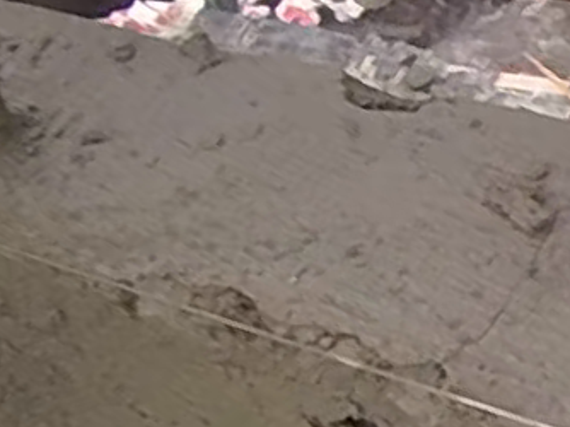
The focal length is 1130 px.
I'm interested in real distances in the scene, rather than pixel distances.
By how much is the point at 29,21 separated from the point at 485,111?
0.173 meters

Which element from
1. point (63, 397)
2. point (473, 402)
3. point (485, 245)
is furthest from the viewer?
point (63, 397)

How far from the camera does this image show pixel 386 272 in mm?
304

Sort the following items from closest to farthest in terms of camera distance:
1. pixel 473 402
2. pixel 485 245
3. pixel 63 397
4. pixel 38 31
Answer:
pixel 473 402 < pixel 485 245 < pixel 63 397 < pixel 38 31

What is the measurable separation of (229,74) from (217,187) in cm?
5.6

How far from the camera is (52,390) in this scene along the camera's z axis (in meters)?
0.363

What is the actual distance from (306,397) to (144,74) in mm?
139

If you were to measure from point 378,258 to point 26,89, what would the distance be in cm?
14.4

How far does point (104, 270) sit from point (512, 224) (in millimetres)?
115

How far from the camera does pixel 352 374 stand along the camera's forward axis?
28.9 centimetres

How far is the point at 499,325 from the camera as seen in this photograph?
0.287m

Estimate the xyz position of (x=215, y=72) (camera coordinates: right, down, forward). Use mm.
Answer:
(-23, -47, 380)

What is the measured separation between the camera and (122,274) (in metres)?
0.317

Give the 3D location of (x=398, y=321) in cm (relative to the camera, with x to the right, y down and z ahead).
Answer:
(3.0, 2.8, 29.3)

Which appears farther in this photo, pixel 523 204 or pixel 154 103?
pixel 154 103

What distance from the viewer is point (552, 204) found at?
314 millimetres

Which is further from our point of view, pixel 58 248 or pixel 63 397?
pixel 63 397

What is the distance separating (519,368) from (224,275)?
0.280ft

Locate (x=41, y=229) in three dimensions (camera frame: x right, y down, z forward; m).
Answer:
(-0.070, 0.005, 0.332)

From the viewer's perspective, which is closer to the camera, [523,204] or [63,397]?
[523,204]

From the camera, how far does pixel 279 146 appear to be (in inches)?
13.78

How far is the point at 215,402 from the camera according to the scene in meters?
0.318

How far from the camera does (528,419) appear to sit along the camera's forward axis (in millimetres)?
267
